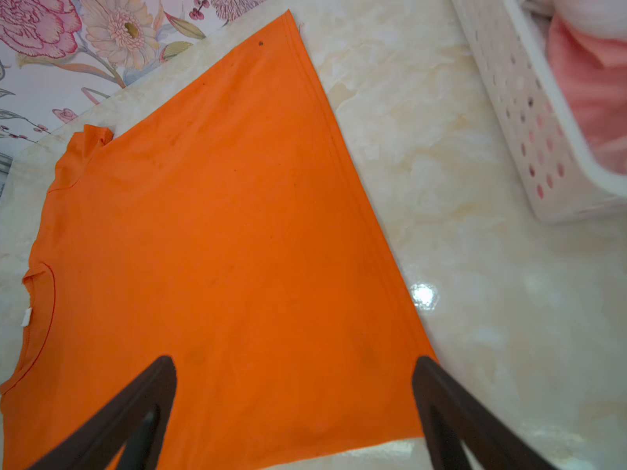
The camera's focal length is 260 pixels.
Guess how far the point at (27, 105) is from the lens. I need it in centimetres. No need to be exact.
Somewhere near 47 centimetres.
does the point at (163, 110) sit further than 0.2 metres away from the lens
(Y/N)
Y.
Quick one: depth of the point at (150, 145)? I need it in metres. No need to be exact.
Somewhere near 0.40 metres.
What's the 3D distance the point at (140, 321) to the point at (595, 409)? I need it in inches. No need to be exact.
Somewhere around 15 inches.
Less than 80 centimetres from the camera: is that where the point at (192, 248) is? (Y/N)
Y.
